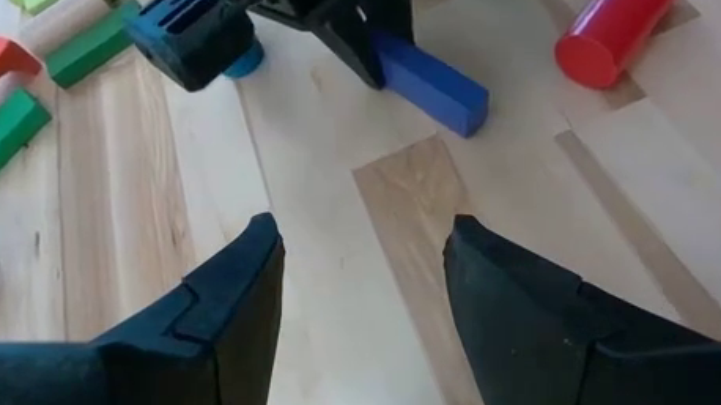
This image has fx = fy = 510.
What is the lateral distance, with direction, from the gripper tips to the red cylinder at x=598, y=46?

10.7 centimetres to the right.

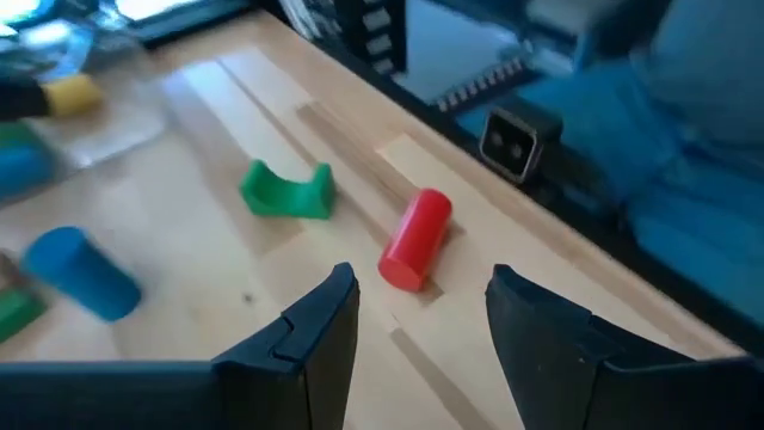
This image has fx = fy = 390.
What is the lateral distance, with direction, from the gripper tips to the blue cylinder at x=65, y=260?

17.7 centimetres to the left.

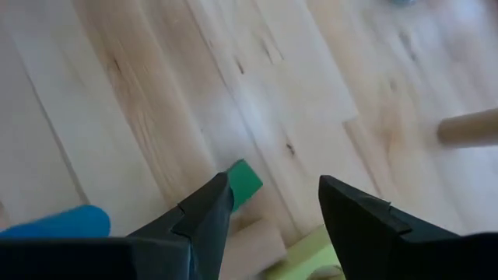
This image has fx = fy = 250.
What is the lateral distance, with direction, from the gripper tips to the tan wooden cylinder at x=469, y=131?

17.1 centimetres to the right.

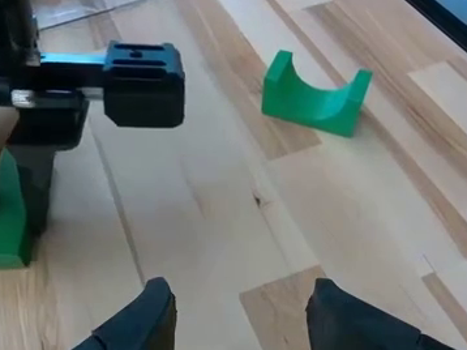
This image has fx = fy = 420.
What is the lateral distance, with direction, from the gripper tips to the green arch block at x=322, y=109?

6.6 centimetres to the right.

